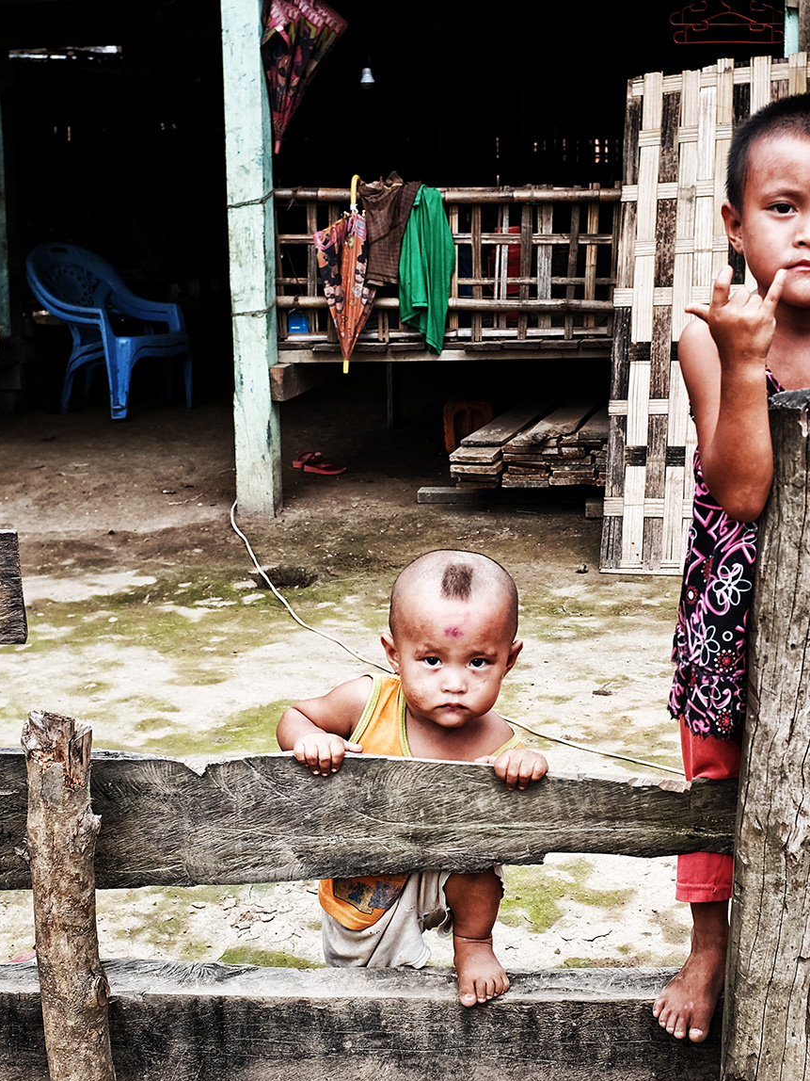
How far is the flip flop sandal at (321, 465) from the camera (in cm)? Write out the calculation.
Edges: (292, 462), (345, 469)
True span: about 32.7 cm
Span in pixels = sqrt((345 - 292)^2 + (469 - 462)^2) = 53 px
Focal length: about 1390 px
Distance = focal length * true span / span in pixels = 1390 * 32.7 / 53 = 857.6 cm
